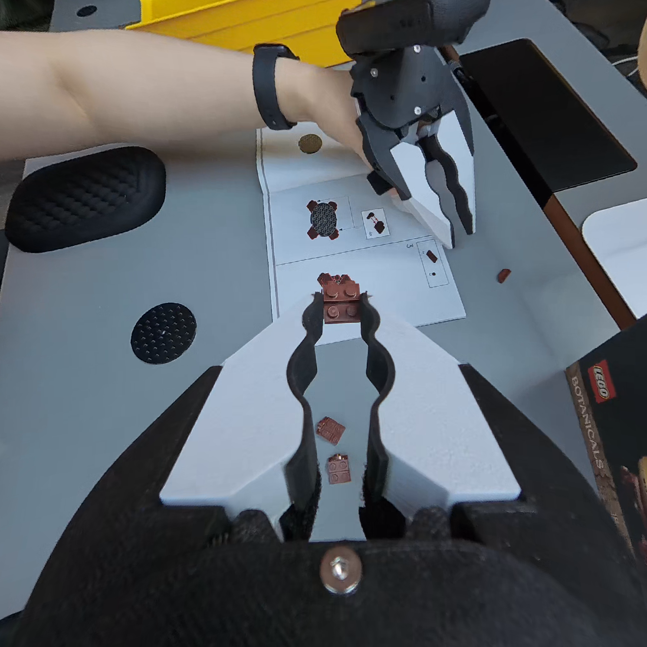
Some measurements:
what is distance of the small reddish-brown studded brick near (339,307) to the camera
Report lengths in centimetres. Its depth is about 15.0 centimetres.
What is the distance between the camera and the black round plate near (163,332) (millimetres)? About 352 millimetres.
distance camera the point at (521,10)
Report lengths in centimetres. It's roughly 47.7 centimetres from the lens.
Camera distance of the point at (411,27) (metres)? Somewhere near 0.200 metres.
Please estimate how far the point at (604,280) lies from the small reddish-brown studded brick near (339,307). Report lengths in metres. About 0.294 metres, straight-line.
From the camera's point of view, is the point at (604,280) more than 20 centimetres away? Yes
